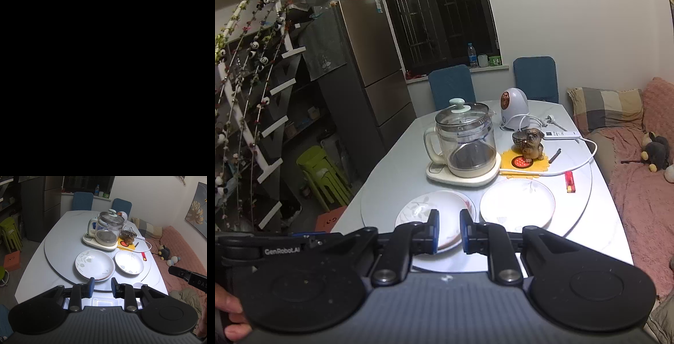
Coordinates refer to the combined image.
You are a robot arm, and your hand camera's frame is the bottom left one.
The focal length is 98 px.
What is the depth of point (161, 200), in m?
1.459
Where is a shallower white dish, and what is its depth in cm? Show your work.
Position in the image: (129, 262)
Endpoints: (116, 253), (142, 271)
Size in the image = sqrt((142 - 116)^2 + (271 - 253)^2) = 32 px
Actual size: about 18.5 cm
Distance from the camera = focal length * actual size / size in the image = 98 * 18.5 / 32 = 56.7 cm
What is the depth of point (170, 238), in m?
1.561
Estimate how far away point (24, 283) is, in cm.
35.1
